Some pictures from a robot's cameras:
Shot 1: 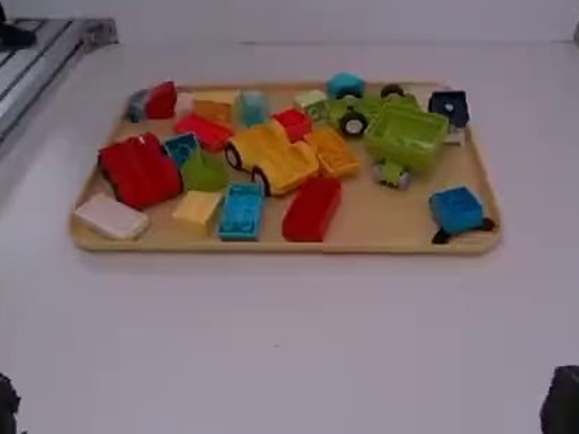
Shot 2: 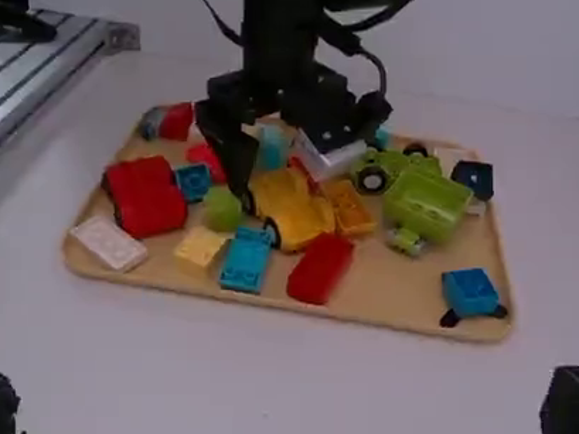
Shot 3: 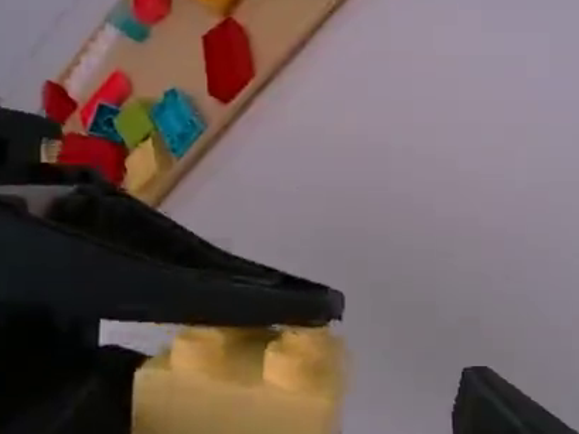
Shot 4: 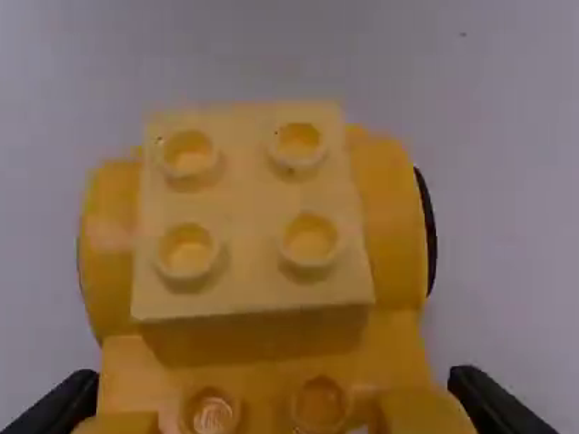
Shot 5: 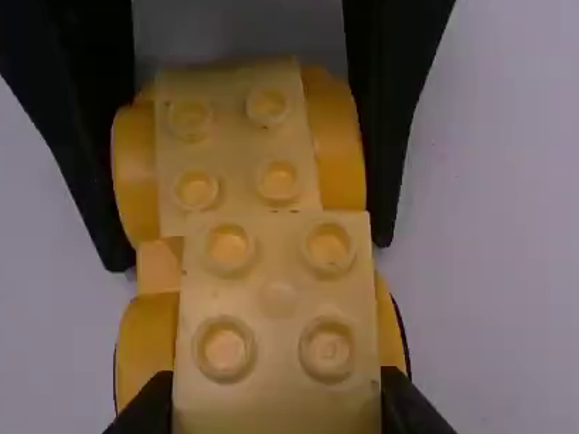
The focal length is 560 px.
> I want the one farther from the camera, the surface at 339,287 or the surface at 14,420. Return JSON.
{"value": "surface at 14,420"}
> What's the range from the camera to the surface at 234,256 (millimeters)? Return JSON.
{"value_mm": 93}
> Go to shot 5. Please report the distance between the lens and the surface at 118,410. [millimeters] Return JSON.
{"value_mm": 102}
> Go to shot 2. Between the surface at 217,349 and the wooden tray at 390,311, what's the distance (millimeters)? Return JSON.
{"value_mm": 141}
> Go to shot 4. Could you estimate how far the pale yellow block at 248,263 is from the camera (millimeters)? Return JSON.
{"value_mm": 74}
